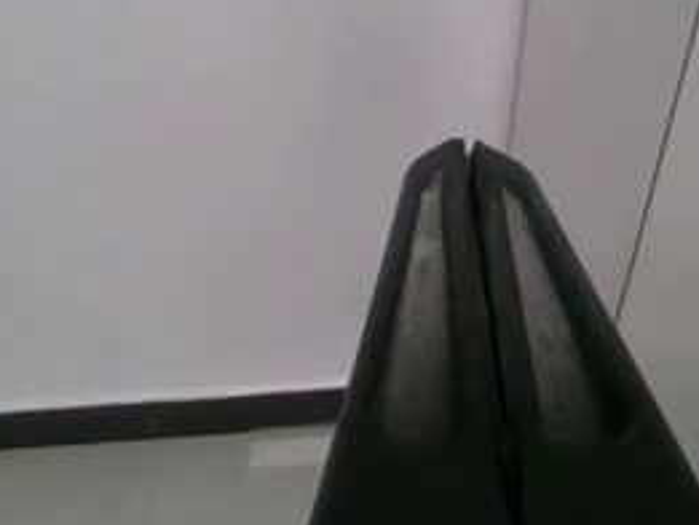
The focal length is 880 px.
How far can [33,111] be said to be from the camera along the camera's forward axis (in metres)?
0.67

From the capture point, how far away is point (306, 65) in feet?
2.15

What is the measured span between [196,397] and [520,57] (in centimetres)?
49.6

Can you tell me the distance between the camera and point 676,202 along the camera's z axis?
43.0 cm

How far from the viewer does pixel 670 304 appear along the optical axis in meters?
0.49

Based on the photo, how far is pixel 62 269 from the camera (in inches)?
31.26

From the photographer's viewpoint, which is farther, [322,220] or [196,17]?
[322,220]

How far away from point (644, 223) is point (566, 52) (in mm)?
151

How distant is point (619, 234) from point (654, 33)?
0.384 ft

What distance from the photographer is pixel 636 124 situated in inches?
16.98

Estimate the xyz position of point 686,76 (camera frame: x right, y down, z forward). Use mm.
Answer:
(149, -82, 374)

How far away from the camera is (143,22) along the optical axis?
2.050ft

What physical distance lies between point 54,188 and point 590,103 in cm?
44.7

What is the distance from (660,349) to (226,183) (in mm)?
378

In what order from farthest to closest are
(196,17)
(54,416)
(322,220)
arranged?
(54,416) → (322,220) → (196,17)

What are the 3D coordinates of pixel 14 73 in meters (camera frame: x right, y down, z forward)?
(-0.247, -0.140, 0.650)

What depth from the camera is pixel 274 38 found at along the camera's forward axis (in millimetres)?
640

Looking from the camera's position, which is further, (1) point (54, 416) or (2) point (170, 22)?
(1) point (54, 416)

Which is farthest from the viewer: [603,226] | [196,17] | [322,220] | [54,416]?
[54,416]

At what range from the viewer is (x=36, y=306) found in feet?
2.71

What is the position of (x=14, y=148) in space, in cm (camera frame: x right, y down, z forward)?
(-26.3, -9.1, 69.8)

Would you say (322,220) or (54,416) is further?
(54,416)

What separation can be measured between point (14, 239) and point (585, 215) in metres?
0.49
